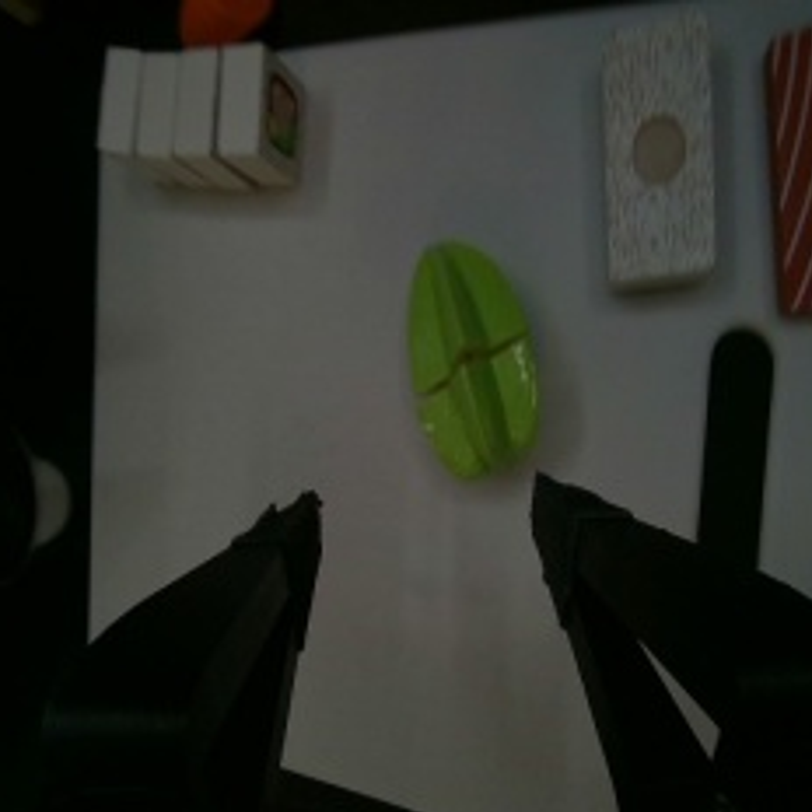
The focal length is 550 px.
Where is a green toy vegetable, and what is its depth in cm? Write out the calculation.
Position in the image: (470, 351)
Endpoints: (412, 367), (533, 350)
Apparent size = sqrt((533 - 412)**2 + (367 - 350)**2) = 122 px
Real size ~ 4.4 cm
Distance = focal length * real size / apparent size = 550 * 4.4 / 122 = 19.8 cm
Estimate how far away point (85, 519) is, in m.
0.304
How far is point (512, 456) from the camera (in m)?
0.194
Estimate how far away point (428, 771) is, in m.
0.251
